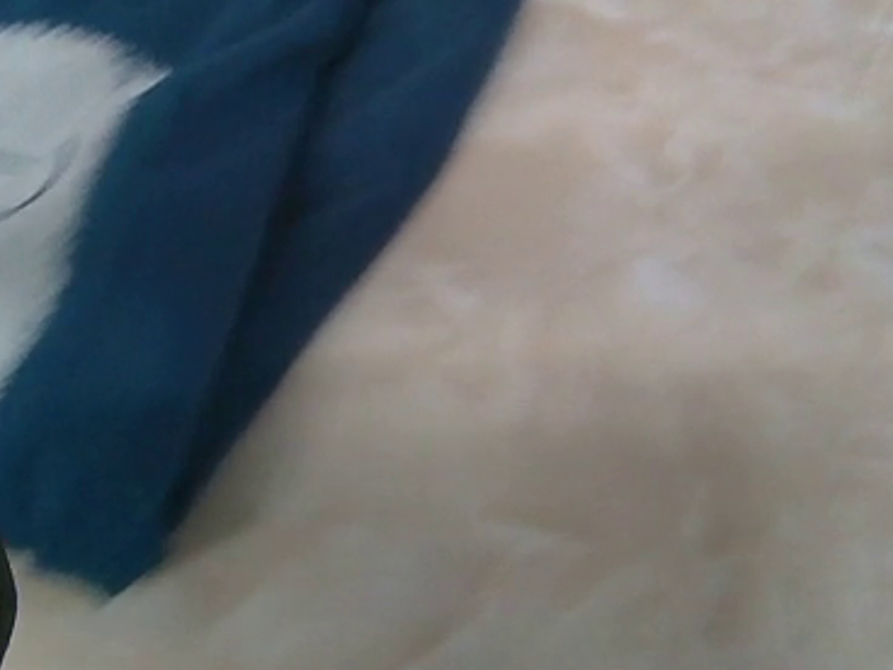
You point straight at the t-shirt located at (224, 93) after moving 55mm left and 2mm up.
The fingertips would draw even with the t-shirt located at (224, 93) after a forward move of 131mm.
